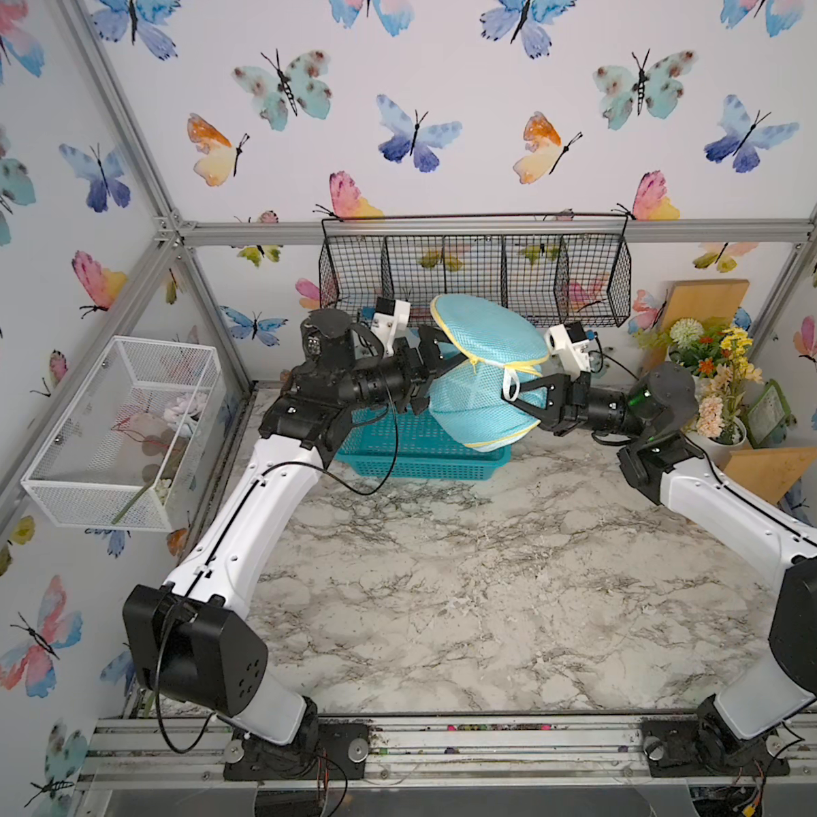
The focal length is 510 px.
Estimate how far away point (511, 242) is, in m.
0.95
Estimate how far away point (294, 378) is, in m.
0.58
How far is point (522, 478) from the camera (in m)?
1.07
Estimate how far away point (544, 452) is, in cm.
111.5
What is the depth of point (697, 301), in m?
1.03
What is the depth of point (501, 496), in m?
1.05
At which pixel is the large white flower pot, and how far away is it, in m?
(702, 340), 0.998 m
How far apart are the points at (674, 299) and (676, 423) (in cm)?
53.3
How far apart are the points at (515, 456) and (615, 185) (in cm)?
55.0
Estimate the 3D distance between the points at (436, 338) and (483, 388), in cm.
9.0
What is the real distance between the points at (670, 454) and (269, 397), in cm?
92.8
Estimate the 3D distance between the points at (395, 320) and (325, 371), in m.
0.14
